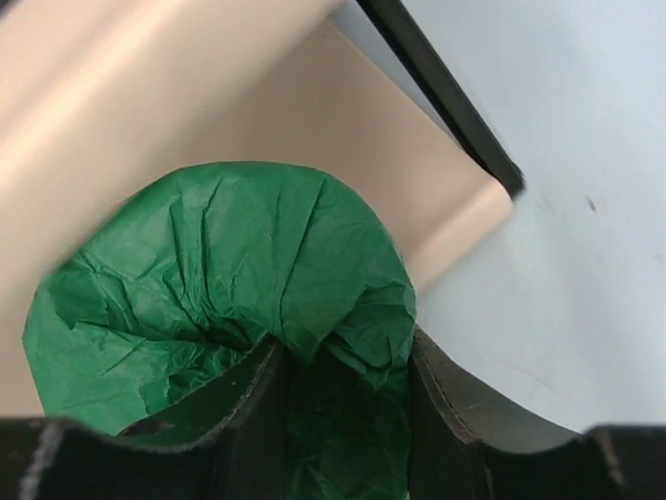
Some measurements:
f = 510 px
Which is farther away in this picture, the spot at pixel [552, 416] or the spot at pixel [29, 304]?
Answer:
the spot at pixel [552, 416]
Which is farther away in this picture, the spot at pixel [551, 74] or the green roll at [222, 300]?
Answer:
the spot at pixel [551, 74]
Which is farther away in this picture, the spot at pixel [603, 178] or the spot at pixel [381, 16]?
Answer:
the spot at pixel [603, 178]
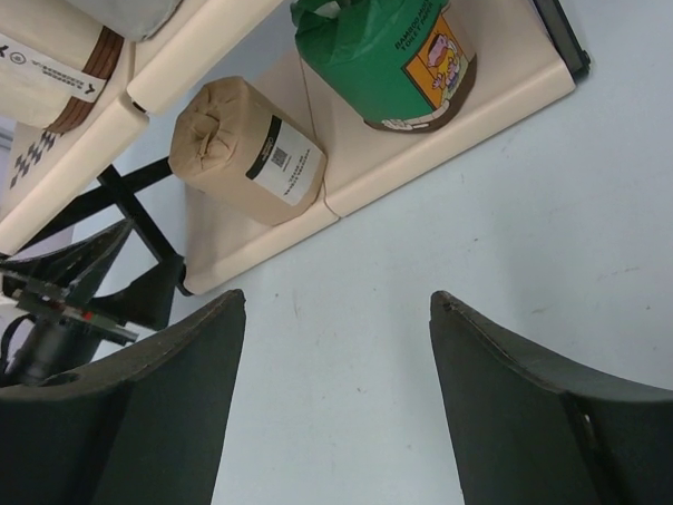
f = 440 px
Which is farther away in this picture, the tan-brown roll at [245, 148] or the green roll at [396, 48]?
Answer:
the tan-brown roll
Which is farther away in this picture, the spot at pixel [250, 309] or the spot at pixel [555, 164]?
Answer:
the spot at pixel [250, 309]
Which is farther away in this picture, the spot at pixel [528, 214] or the spot at pixel [625, 282]?
Answer:
the spot at pixel [528, 214]
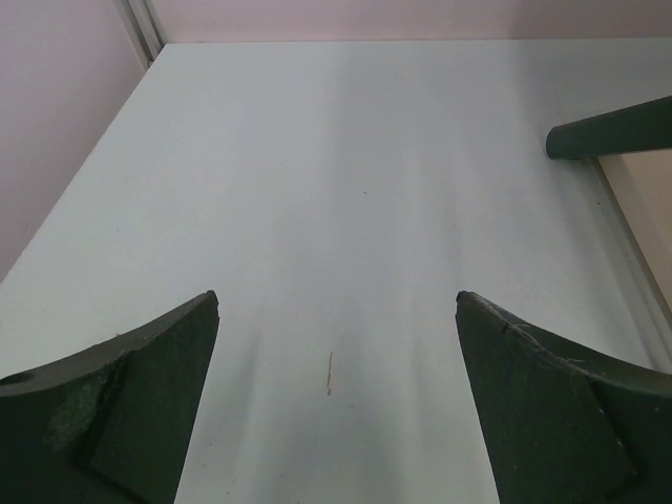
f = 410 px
Which is farther away in this picture, the black shelf leg at [609, 128] or the spot at pixel [453, 418]?
Answer:
the black shelf leg at [609, 128]
Which is farther away in this picture, the spot at pixel [460, 200] or the spot at pixel [124, 429]?
Answer:
the spot at pixel [460, 200]
Which is farther away in this picture, the spot at pixel [147, 258] or the spot at pixel [440, 392]?
Answer:
the spot at pixel [147, 258]
